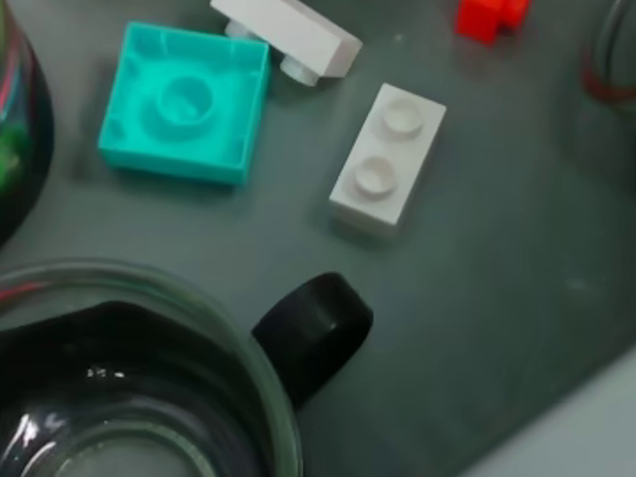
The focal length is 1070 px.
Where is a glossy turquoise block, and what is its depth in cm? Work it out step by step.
Pixel: (182, 104)
Edges: (112, 92), (260, 116)
Span in pixels = sqrt((260 - 112)^2 + (116 - 92)^2) = 150 px
Physical span ≈ 3.2 cm
Depth = focal length * physical span / span in pixels = 1070 * 3.2 / 150 = 22.8 cm
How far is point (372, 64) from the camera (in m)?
0.251
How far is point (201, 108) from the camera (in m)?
0.237
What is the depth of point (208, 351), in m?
0.194
